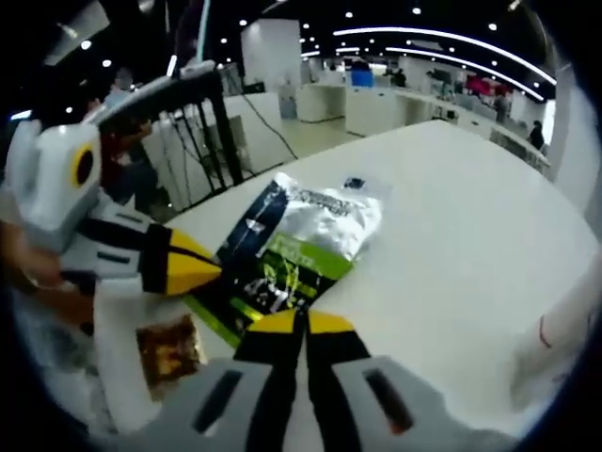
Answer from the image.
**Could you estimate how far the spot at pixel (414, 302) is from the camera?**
around 12.3cm

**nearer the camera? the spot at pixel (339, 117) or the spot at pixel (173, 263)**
the spot at pixel (173, 263)

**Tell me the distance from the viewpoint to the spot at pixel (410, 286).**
around 13.3cm

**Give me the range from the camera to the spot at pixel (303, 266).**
around 15.0cm

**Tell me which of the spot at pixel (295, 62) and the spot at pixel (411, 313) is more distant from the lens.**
the spot at pixel (295, 62)

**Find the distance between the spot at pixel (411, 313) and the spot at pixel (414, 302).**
around 0.9cm

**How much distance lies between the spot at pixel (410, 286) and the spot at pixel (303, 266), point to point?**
around 8.8cm

